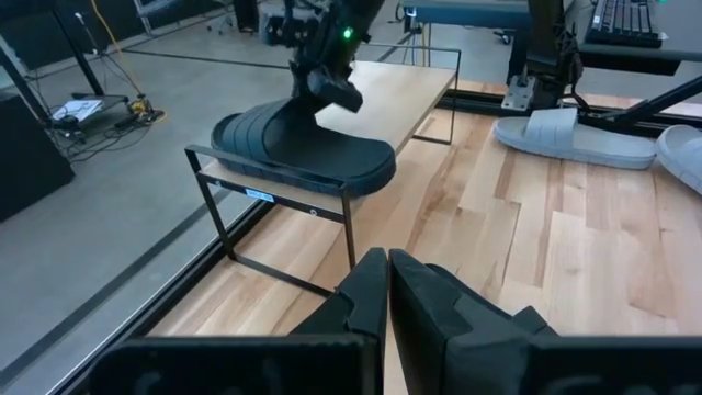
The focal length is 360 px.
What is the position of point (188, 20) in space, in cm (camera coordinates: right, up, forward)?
(-226.3, 245.0, 479.2)

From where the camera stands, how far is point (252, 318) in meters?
0.411

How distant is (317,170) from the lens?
322mm

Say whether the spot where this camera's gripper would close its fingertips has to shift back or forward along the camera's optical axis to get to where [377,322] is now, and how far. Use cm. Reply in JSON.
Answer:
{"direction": "back", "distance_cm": 4.7}

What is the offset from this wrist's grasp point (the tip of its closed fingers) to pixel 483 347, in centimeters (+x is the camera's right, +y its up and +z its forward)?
(0.7, 0.0, -6.4)

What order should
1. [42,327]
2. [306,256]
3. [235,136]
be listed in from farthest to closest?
[42,327] > [306,256] > [235,136]

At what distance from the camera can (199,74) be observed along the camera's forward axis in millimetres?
3565

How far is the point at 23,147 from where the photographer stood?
198.7cm

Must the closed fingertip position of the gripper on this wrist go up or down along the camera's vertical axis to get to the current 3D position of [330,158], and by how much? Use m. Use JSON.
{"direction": "up", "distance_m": 0.058}

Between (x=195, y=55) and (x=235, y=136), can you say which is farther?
(x=195, y=55)

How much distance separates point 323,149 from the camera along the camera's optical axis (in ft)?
1.136

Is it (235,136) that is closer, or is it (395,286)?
(395,286)

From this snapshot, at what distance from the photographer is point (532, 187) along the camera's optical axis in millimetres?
517

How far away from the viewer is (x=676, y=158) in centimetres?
52.2

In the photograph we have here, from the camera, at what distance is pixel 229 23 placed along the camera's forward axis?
4.560 m

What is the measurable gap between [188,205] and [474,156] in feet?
5.933

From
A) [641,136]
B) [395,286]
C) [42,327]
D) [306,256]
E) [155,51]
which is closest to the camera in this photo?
[395,286]

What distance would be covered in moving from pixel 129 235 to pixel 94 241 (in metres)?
0.183

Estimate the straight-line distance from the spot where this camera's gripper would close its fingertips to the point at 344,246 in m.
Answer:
0.369

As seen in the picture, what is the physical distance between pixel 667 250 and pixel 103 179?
2767mm

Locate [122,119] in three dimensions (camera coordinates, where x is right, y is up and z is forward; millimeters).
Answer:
(-1938, 678, 2940)

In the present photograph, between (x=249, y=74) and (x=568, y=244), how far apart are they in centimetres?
346.0

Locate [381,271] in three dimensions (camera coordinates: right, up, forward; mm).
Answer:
(7, -17, 87)

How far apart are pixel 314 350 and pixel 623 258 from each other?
491 mm

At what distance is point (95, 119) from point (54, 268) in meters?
1.745

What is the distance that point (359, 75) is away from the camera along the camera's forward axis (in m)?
0.678

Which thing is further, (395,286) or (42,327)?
(42,327)
